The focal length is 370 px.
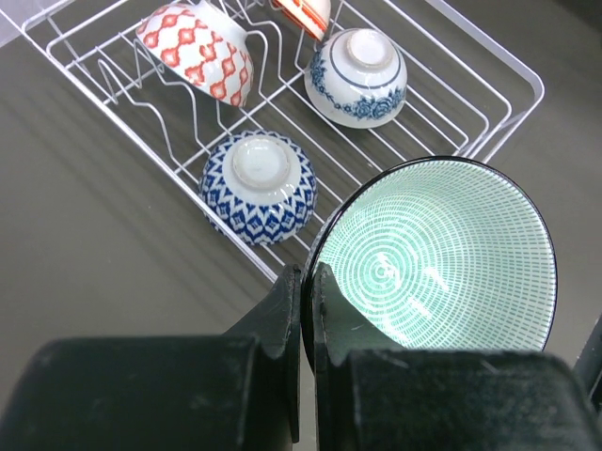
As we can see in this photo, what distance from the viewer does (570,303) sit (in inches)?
15.82

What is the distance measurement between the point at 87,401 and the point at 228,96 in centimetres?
33.7

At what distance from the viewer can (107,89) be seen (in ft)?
1.33

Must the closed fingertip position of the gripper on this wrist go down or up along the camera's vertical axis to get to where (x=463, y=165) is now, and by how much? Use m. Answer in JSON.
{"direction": "up", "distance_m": 0.042}

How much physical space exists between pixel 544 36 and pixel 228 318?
56.8cm

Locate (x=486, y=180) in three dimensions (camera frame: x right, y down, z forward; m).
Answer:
(0.072, -0.018, 0.145)

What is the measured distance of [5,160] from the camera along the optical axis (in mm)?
371

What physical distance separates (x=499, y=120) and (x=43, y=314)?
1.796 ft

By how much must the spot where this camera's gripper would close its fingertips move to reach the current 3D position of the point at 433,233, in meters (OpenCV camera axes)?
(0.059, -0.016, 0.024)

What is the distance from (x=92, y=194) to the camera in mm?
371

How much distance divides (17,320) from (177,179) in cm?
19.3

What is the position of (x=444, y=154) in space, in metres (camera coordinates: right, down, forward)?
(0.165, -0.085, 0.437)

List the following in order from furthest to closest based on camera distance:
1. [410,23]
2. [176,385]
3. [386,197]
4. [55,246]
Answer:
1. [410,23]
2. [55,246]
3. [386,197]
4. [176,385]

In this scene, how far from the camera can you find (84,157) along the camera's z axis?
381 millimetres

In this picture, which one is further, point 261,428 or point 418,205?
point 418,205

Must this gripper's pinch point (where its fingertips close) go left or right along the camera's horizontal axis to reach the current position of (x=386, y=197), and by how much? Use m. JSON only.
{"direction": "right", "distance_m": 0.034}

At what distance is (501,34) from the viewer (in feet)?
1.65

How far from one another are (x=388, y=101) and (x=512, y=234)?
10.58 inches

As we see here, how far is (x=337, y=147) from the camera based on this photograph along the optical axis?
42.1 centimetres

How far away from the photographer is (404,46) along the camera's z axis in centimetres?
47.7

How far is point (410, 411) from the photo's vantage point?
0.03 m

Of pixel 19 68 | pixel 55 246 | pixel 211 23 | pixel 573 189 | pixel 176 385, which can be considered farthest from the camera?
pixel 573 189

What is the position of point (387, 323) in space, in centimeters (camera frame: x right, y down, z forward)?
(3.9, 4.7, 17.8)

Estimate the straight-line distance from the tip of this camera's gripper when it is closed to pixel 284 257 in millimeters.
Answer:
229

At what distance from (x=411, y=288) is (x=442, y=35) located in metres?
0.44

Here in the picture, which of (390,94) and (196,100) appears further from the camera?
(196,100)

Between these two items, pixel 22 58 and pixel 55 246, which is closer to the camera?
pixel 55 246
